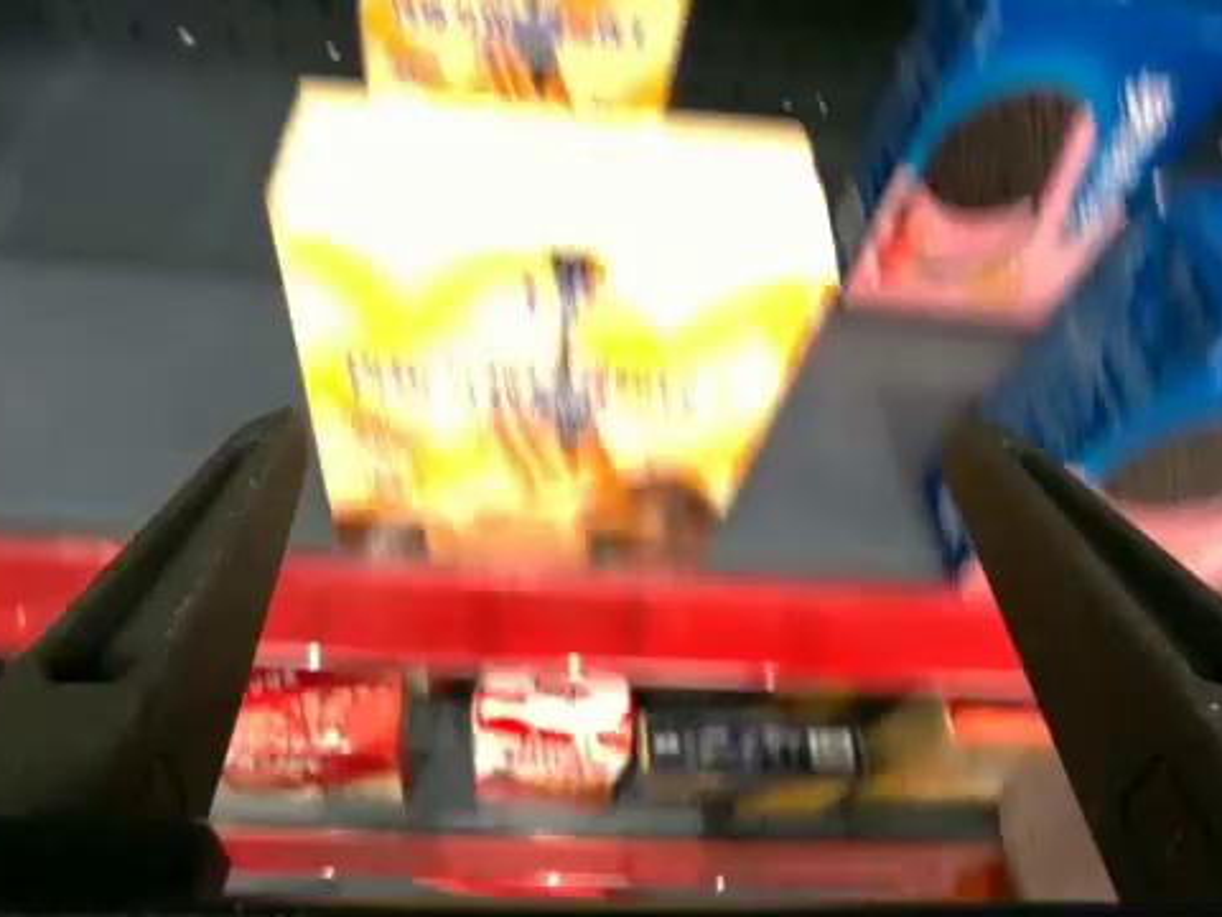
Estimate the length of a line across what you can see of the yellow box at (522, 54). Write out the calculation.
Actual span ≈ 10.7 cm
Edge pixels: (365, 54), (678, 54)
Apparent span = 678 - 365 = 313 px
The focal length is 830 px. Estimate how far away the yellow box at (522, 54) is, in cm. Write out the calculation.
Depth = focal length · actual span / apparent span = 830 · 10.7 / 313 = 28.4 cm
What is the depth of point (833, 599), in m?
0.26
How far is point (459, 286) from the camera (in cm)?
16.3
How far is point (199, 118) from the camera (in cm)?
39.4
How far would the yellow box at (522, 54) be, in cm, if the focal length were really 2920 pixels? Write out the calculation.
Depth = focal length · actual span / apparent span = 2920 · 10.7 / 313 = 99.8 cm
